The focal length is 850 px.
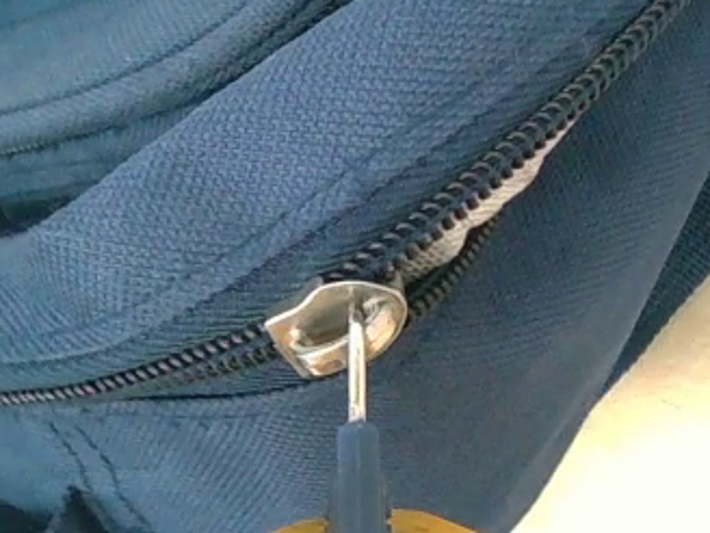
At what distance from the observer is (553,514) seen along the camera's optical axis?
184mm

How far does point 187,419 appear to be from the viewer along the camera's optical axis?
0.11m

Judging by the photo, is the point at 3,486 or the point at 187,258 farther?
the point at 3,486

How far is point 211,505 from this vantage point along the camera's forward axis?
117 millimetres

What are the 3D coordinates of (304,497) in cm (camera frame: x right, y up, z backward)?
(-0.7, -3.0, -11.2)

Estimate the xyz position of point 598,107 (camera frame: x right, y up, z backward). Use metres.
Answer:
(0.031, 0.020, -0.108)

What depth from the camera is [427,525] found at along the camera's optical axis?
0.288ft

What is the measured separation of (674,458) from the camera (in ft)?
0.57

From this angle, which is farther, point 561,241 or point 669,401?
point 669,401

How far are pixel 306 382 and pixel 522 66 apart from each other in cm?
4.5

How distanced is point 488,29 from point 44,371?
0.213 feet

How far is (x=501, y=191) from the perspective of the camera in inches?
3.63

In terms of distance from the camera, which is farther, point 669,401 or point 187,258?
point 669,401

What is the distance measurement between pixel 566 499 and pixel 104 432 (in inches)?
4.23

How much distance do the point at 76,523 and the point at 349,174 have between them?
7.5 centimetres

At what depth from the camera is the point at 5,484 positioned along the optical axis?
0.14 m

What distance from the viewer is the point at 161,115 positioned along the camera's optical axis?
0.390 feet

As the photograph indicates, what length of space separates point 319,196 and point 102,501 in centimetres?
6.5

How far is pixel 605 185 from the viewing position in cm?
11.2

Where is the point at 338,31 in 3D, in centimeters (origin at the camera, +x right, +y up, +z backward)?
(-0.2, 2.5, -9.1)

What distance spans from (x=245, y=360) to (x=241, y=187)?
2.0 cm
